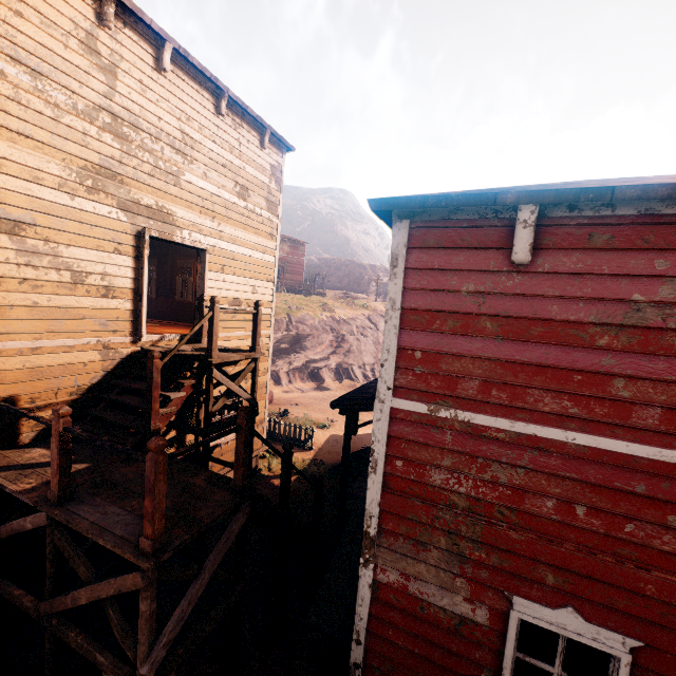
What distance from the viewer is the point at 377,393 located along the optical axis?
3.79 meters

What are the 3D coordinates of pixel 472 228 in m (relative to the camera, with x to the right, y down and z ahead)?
(1.33, -1.08, 3.35)

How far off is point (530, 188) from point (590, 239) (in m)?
0.71

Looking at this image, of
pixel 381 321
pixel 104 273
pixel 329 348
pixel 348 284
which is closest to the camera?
pixel 104 273

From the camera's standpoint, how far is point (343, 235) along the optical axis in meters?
74.5

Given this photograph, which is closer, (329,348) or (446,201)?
(446,201)

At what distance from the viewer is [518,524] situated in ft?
10.8

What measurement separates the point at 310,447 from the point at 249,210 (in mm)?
9482

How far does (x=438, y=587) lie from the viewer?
11.9ft

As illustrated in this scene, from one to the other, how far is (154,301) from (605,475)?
1471 cm

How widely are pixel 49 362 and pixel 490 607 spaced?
7.22 metres

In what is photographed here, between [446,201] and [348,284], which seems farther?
[348,284]

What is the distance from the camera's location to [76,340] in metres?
6.06

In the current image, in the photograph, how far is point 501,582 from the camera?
338cm

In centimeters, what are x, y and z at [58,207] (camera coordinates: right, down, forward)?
(-463, -216, 561)

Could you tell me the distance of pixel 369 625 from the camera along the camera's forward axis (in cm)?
398

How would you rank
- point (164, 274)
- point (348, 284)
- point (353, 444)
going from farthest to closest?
1. point (348, 284)
2. point (353, 444)
3. point (164, 274)

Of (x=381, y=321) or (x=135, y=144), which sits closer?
(x=135, y=144)

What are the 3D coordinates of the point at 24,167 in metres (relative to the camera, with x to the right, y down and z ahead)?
(-4.78, -2.60, 5.16)

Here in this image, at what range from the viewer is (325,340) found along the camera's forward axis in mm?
28359

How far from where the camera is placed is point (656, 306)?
281 centimetres

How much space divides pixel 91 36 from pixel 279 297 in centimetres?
2888

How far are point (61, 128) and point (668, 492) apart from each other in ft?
29.8
